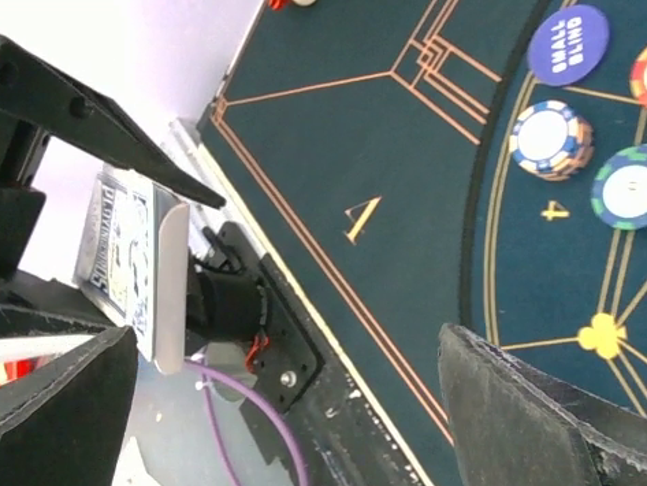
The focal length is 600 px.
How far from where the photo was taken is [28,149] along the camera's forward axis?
0.769ft

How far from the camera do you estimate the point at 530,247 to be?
1.213 feet

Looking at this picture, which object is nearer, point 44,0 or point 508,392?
point 508,392

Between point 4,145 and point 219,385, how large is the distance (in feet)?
1.34

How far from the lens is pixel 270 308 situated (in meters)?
0.54

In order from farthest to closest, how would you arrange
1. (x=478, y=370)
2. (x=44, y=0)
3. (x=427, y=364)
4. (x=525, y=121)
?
(x=44, y=0) → (x=427, y=364) → (x=525, y=121) → (x=478, y=370)

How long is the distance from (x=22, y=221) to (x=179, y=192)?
71mm

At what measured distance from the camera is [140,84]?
674 millimetres

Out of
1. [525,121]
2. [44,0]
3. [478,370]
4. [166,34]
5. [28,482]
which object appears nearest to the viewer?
[28,482]

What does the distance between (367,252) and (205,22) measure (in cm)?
35.8

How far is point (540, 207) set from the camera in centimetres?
36.8

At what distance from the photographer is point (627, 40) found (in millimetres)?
342

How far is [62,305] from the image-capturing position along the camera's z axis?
24.4 centimetres

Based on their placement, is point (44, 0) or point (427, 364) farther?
point (44, 0)

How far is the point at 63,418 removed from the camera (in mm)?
102

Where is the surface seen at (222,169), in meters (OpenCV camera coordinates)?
(-0.111, -0.080, 0.645)

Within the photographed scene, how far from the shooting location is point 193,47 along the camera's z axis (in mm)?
677

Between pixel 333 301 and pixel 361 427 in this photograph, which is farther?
pixel 333 301

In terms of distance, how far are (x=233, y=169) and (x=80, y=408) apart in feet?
1.74

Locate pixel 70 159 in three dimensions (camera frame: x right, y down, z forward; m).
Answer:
(-0.298, -0.098, 0.683)

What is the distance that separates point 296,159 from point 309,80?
0.07 meters

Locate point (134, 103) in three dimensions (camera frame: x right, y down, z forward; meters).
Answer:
(-0.221, -0.162, 0.686)

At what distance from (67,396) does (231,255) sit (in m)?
0.49
